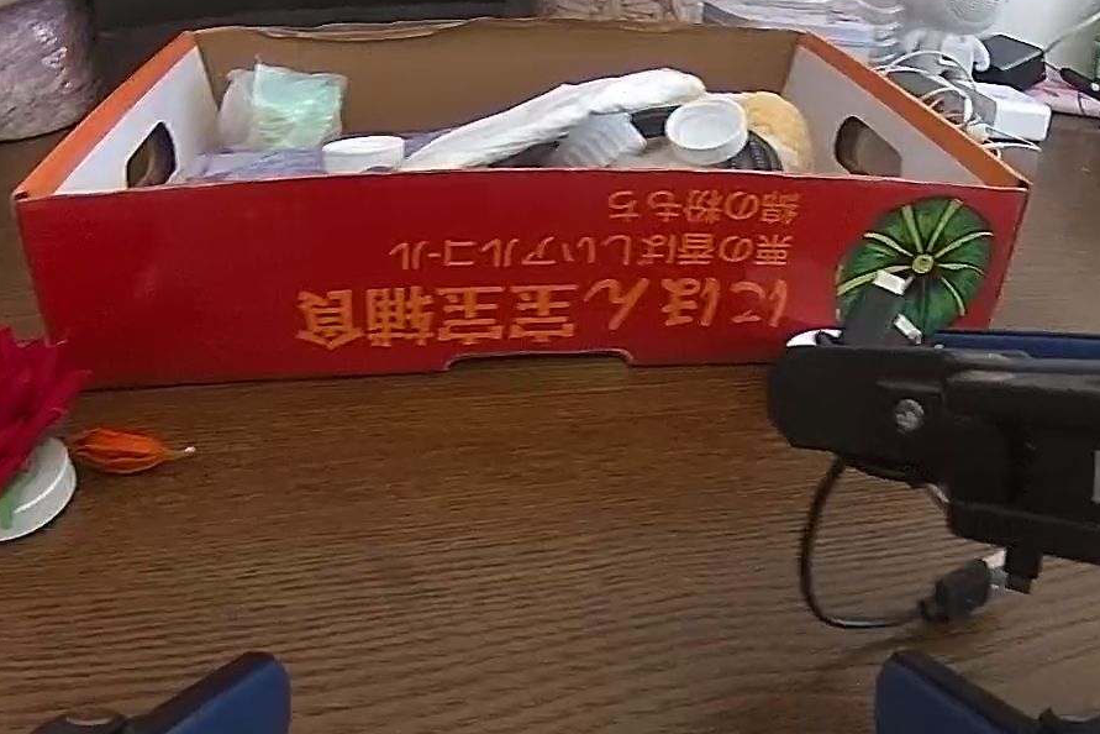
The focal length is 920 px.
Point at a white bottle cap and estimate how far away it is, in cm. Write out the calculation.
Position in the image: (709, 129)
Opposite edges: (668, 141), (746, 121)
Size in the image = sqrt((746 - 668)^2 + (141 - 121)^2) = 81 px
Actual size ≈ 3.0 cm
Distance from the camera = focal length * actual size / size in the image = 920 * 3.0 / 81 = 34.1 cm
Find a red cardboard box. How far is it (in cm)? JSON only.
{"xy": [414, 267], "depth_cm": 26.8}
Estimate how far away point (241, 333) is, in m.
0.273
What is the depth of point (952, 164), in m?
0.323
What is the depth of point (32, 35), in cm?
46.8
